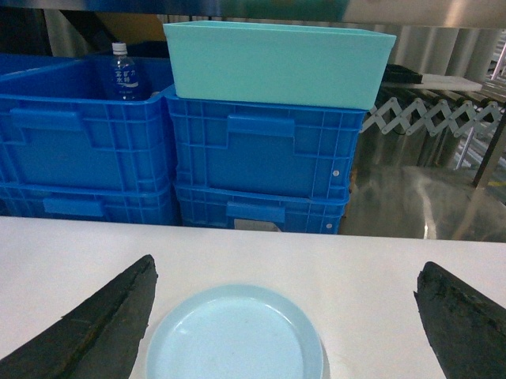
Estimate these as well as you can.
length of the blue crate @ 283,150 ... 29.4 cm
